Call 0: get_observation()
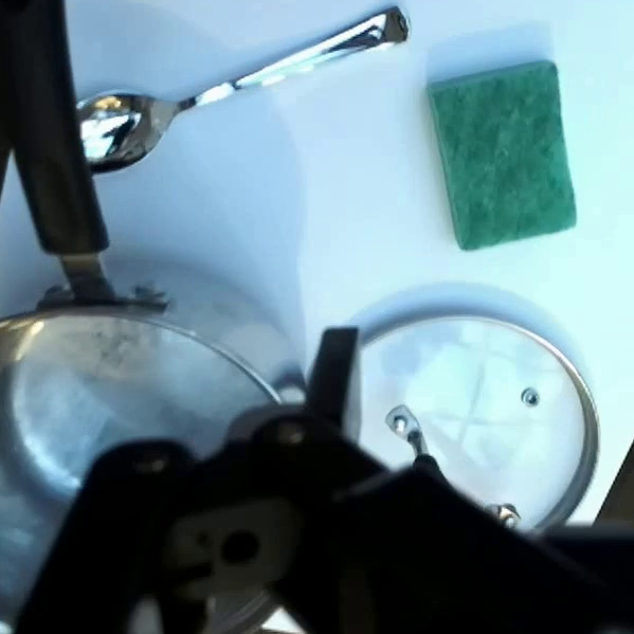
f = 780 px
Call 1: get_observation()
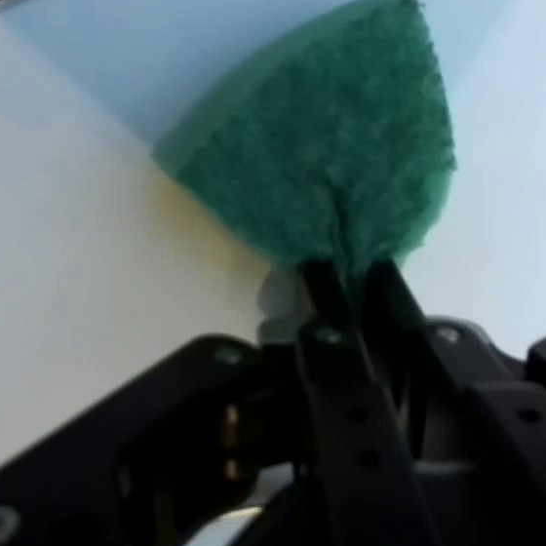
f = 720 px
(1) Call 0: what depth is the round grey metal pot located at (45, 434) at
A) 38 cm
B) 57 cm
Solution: A
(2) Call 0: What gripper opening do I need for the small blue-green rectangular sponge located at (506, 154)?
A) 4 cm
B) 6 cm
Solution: B
